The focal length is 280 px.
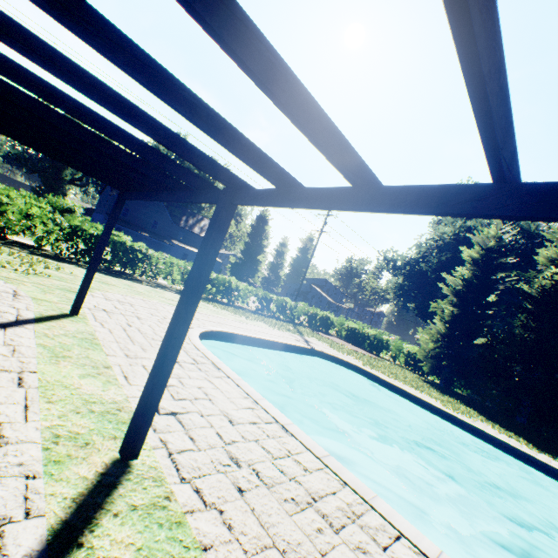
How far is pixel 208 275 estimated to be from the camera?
119 inches

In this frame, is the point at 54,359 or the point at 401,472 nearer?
the point at 54,359

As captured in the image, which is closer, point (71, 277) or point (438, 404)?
point (71, 277)

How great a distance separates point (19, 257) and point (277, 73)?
12.4 meters

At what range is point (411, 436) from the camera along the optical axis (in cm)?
1217

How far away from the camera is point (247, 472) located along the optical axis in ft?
11.0

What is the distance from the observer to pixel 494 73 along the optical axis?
3.02 ft

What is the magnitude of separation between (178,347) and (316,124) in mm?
2491

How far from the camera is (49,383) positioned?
364cm

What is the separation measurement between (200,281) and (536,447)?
15.3m

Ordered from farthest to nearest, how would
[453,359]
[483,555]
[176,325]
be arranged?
[453,359] → [483,555] → [176,325]

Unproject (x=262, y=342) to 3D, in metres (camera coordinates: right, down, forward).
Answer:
(-0.70, 2.75, 12.15)

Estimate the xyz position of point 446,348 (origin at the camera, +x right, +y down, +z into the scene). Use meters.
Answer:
(11.68, 4.83, 19.42)

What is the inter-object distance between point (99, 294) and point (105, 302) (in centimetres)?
91

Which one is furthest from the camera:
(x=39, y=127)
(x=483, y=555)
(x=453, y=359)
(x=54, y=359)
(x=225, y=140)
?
(x=453, y=359)

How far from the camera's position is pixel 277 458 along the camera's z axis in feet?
12.8

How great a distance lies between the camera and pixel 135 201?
46969mm

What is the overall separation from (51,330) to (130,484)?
3916 mm

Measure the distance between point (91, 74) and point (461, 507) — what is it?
573 inches

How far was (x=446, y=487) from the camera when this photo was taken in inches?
428

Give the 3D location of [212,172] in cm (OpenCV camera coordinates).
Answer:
(-68, -109, 285)

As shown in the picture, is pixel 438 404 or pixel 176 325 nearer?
pixel 176 325

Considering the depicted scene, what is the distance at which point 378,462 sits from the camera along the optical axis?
11.1 meters
